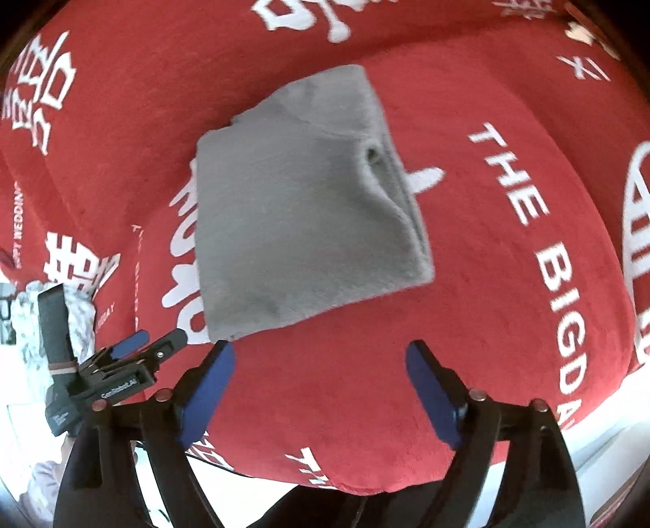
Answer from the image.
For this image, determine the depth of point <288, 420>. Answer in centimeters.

23.2cm

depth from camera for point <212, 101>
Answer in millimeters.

270mm

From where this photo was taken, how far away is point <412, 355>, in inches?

4.1in

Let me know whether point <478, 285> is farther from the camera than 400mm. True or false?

false

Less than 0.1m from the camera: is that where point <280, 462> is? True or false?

false

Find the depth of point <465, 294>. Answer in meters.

0.179m

